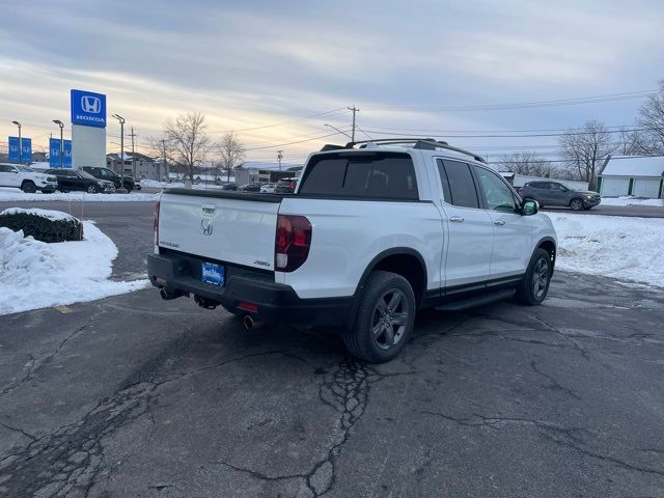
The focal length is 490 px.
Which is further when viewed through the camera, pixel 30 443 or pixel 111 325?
pixel 111 325

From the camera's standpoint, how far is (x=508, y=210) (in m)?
6.20

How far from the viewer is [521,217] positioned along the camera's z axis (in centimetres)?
641

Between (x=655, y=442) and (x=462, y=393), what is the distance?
1310mm

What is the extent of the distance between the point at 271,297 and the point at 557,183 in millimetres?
27242

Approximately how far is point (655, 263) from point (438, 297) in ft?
27.2

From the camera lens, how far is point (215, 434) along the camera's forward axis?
125 inches

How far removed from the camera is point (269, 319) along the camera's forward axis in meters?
3.67

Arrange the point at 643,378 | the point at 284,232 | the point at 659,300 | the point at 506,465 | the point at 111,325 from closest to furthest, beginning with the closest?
the point at 506,465 < the point at 284,232 < the point at 643,378 < the point at 111,325 < the point at 659,300

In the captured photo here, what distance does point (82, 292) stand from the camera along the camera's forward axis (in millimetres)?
6465

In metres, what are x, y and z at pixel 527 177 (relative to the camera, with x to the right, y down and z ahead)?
(27.11, -9.85, 67.38)

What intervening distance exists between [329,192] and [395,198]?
0.97 m

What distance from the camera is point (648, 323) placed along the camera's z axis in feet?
21.0

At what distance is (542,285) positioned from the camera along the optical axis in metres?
7.22

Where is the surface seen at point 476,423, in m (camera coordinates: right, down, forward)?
(1.02, 1.24, 3.44)

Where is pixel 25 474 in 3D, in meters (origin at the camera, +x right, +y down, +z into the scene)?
(-1.70, 1.25, 2.70)

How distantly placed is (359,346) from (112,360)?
2216 millimetres

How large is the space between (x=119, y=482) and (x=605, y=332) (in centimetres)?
548

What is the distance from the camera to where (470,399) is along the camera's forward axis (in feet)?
12.5

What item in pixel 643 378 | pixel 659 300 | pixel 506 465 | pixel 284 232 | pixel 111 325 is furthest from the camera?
pixel 659 300

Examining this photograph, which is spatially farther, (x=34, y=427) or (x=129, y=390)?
(x=129, y=390)

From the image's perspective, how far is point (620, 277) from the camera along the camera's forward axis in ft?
32.6

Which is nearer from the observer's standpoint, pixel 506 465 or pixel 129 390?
pixel 506 465
